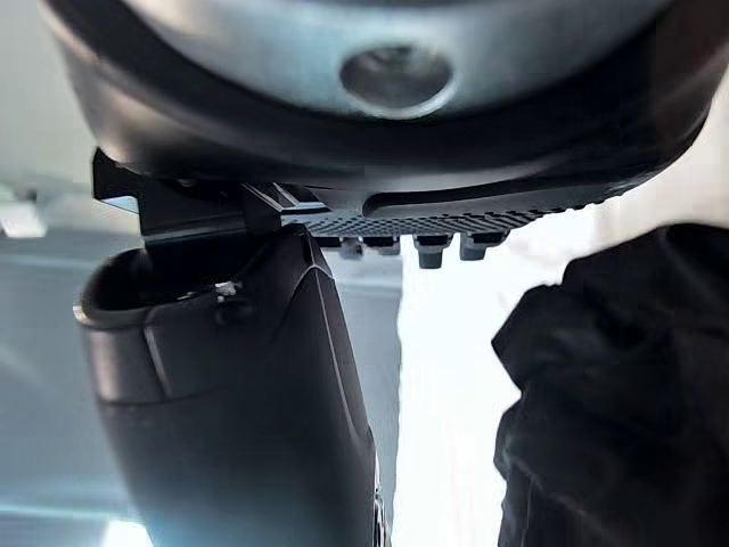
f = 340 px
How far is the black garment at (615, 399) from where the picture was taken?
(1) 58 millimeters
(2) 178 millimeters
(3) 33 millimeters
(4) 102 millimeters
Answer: 4
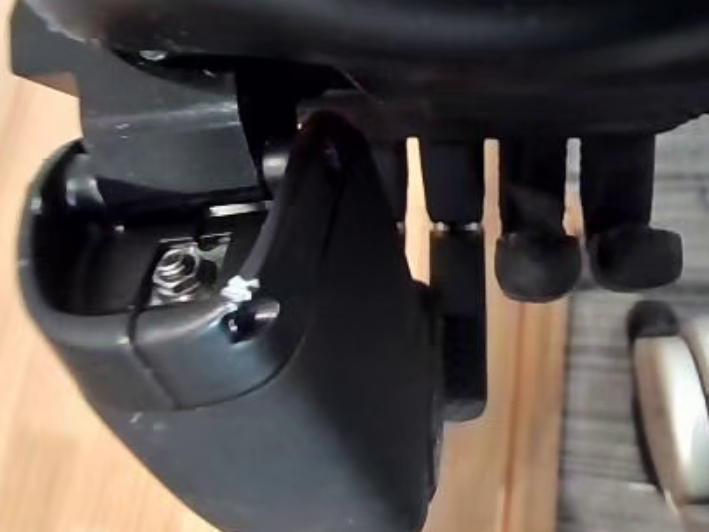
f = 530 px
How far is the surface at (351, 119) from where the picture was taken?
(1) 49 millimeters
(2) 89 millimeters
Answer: 2
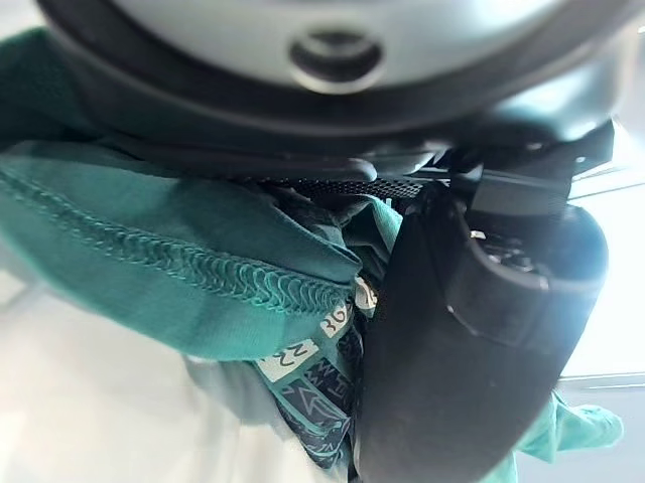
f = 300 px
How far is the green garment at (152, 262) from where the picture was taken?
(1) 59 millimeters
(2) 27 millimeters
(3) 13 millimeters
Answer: 1
